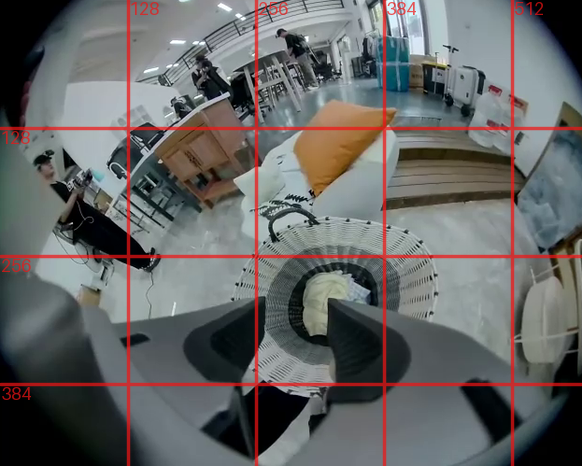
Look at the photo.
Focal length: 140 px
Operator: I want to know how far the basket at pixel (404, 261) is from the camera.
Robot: ~302 mm
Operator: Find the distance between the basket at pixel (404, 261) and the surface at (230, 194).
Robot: ~1477 mm
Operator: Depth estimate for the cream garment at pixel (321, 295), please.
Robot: ~524 mm
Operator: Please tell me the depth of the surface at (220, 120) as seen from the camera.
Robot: ~723 mm
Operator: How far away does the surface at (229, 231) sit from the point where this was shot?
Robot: ~1095 mm
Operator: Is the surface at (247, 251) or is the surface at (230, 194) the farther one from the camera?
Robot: the surface at (230, 194)
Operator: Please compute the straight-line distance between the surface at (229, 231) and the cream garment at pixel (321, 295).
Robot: ~883 mm
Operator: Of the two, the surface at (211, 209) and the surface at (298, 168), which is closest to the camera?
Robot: the surface at (298, 168)
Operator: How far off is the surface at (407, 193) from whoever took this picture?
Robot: ~630 mm
